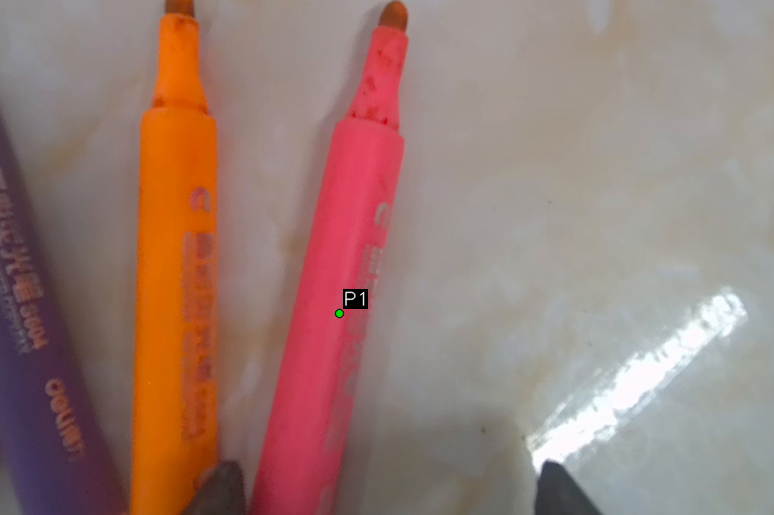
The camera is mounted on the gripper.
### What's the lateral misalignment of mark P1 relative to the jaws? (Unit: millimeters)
left by 8 mm

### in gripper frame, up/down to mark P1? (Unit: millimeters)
up by 27 mm

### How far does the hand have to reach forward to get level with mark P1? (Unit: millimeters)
15 mm

